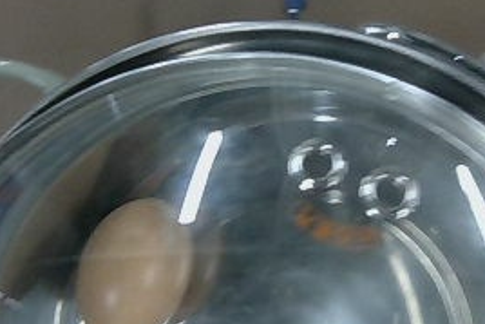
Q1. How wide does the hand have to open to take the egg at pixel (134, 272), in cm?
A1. Something like 5.0 cm.

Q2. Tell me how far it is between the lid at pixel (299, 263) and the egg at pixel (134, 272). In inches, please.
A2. My estimate is 2.6 in.

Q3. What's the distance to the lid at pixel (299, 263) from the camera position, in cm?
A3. Approximately 33.8 cm.

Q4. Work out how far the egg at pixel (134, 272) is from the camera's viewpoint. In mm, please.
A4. Somewhere near 317 mm.

